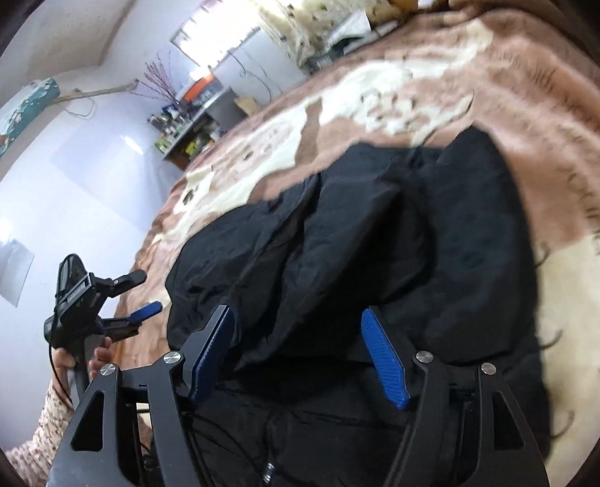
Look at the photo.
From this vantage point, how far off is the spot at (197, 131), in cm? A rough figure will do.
175 cm
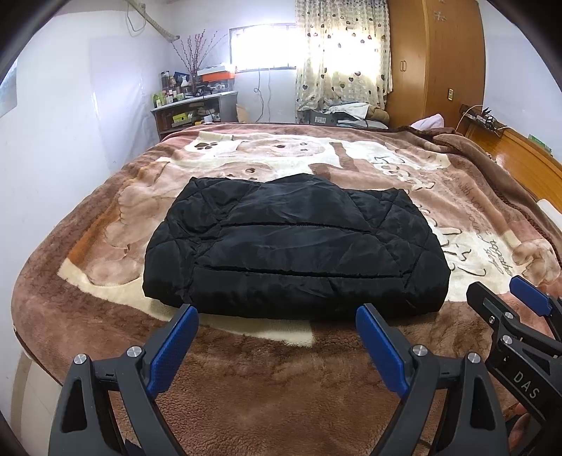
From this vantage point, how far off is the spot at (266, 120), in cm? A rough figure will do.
194 cm
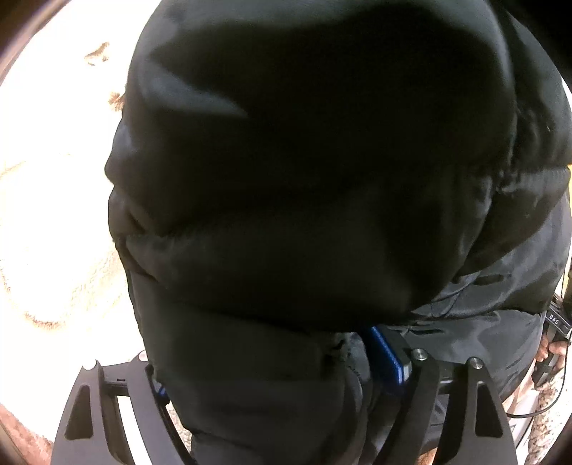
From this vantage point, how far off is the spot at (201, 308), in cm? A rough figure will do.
6 cm
